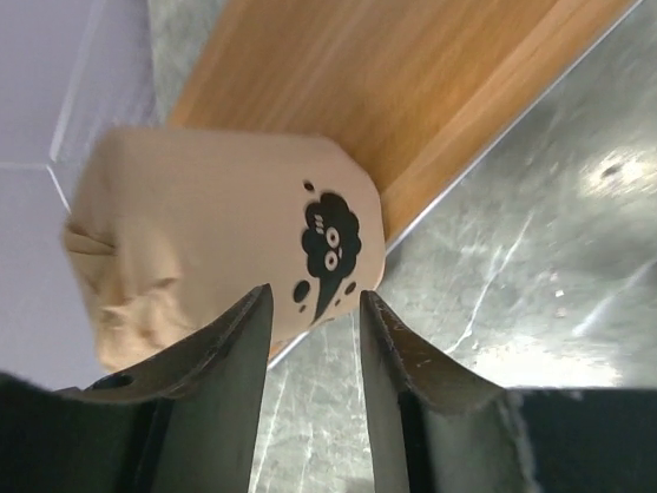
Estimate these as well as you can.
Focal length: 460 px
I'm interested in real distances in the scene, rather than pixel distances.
Question: how far the point at [244, 232] from the point at [383, 349]
Roughly is fine.
Answer: 97 millimetres.

Question: hey which is further back, the point at [244, 232] or the point at [257, 357]
Answer: The point at [244, 232].

Question: Check which of the point at [461, 176] and the point at [256, 369] is farther from the camera.
Answer: The point at [461, 176].

Question: How far is the point at [461, 176] from the point at [256, 369]? Roughly is fine.
Answer: 149 millimetres.

